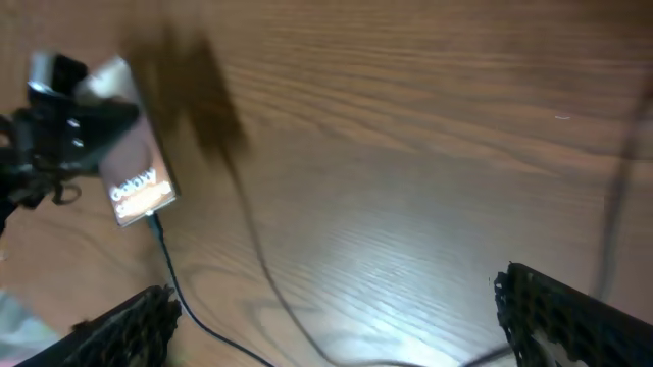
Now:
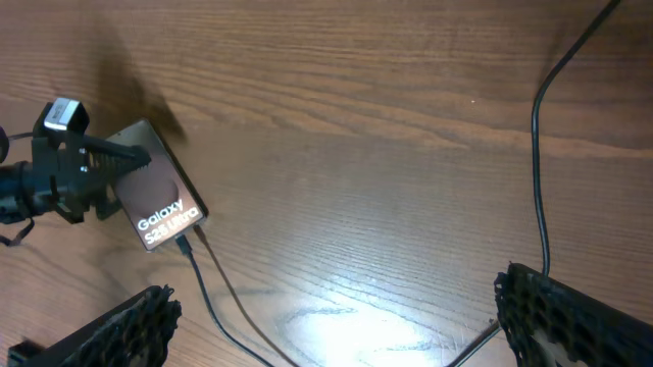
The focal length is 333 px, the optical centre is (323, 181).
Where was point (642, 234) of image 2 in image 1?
out of view
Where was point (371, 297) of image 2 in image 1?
[421, 331]
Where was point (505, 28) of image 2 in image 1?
[616, 26]
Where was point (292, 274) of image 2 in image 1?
[334, 295]
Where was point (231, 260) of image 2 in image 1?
[271, 273]
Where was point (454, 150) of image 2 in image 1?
[533, 176]
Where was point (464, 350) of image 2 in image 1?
out of view
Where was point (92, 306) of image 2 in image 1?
hidden
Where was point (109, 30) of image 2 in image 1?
[157, 26]
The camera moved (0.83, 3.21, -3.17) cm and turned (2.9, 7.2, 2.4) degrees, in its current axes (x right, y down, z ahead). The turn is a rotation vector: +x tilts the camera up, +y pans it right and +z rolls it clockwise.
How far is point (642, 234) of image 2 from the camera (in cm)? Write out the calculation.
Match in image 1: out of view, so can't triangulate
Estimated depth ≈ 26.0 cm
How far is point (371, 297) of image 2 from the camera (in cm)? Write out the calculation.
Match in image 1: (421, 331)
Lens distortion: small
With the camera's turn undone = (421, 331) rotated by (-2.9, -7.2, -2.4) degrees = (385, 344)
Disparity in y = 344 - 297 = 47 px
Pixels from centre = 344 - 181 = 163 px
Depth = (focal length × move down - pixels from centre × move ahead) / disparity = (333 × 3.21 - 163 × (-3.17)) / 47 = (1068.93 - (-516.71)) / 47 = 1585.64 / 47 = 33.7 cm
